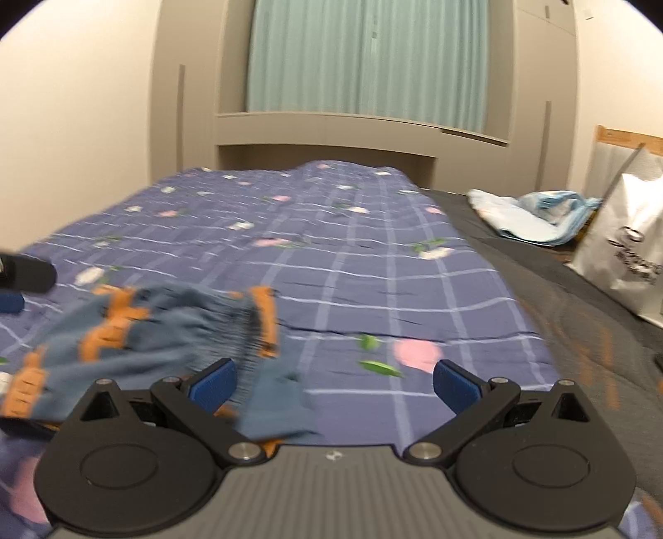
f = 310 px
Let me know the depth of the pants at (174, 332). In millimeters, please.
179 mm
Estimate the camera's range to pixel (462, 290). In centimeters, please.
32.9 cm
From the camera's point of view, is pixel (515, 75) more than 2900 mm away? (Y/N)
N
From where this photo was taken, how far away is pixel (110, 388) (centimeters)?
7.0 cm
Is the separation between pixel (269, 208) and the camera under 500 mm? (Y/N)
N
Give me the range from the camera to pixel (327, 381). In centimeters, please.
20.3 cm
